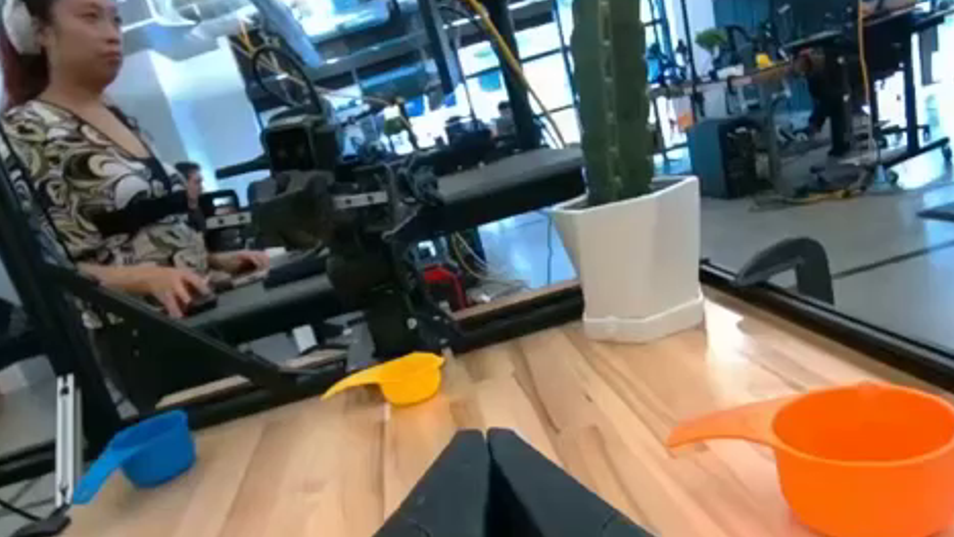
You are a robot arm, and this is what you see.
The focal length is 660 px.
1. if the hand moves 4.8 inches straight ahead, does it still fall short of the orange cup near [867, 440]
Yes
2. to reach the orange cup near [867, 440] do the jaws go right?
Yes
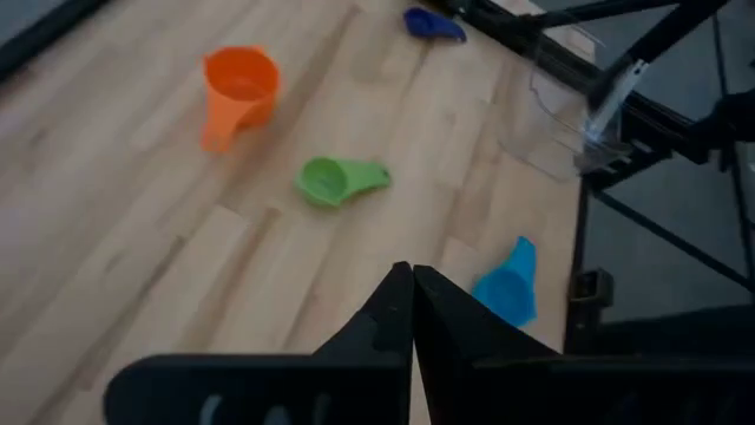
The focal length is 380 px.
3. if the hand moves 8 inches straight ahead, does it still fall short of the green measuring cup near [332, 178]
Yes
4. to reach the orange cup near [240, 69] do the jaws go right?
No
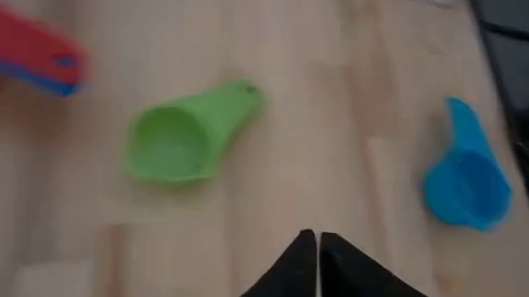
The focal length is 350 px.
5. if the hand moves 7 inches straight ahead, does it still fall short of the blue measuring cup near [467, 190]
Yes
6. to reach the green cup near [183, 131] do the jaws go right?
No
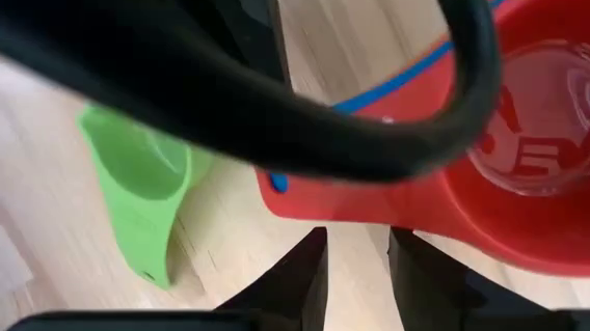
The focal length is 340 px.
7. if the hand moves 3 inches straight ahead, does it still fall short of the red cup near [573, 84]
No
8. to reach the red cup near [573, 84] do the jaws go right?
Yes
